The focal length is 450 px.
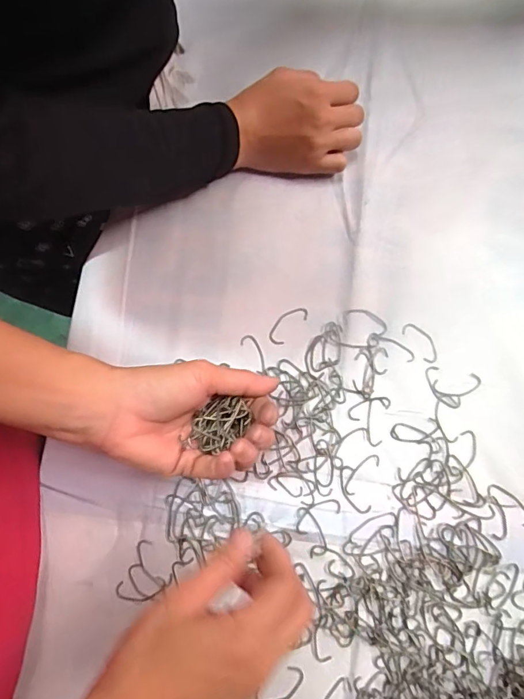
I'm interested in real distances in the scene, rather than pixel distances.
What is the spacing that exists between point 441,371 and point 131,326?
0.26m

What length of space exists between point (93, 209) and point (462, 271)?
301mm

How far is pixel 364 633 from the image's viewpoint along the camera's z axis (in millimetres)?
331

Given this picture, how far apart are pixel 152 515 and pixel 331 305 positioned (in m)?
0.22

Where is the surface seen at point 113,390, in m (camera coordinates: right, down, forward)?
(-0.091, 0.025, 0.278)

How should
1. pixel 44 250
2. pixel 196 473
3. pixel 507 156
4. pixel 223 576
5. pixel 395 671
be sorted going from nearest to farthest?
1. pixel 223 576
2. pixel 196 473
3. pixel 395 671
4. pixel 44 250
5. pixel 507 156

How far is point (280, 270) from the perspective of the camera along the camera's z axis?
39.5 centimetres

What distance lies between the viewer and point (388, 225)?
1.313ft

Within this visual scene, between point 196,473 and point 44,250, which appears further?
point 44,250

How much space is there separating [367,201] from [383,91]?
0.386ft

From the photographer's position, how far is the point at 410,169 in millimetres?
411

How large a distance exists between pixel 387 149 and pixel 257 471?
1.015 feet

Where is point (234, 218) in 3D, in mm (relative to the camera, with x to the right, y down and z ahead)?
(-25, -118, 409)

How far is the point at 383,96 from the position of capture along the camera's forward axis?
0.43 metres

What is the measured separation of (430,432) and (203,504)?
188 millimetres

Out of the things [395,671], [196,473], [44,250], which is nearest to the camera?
[196,473]

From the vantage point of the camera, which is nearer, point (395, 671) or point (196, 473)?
point (196, 473)

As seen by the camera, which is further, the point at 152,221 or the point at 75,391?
the point at 152,221

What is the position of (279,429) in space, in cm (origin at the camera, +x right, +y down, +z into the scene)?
(1.4, 6.5, 36.4)

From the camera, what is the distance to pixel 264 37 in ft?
1.50

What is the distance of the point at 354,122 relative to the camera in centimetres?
40.1

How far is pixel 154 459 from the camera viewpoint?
286 millimetres

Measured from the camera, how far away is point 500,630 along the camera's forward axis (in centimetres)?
33.2
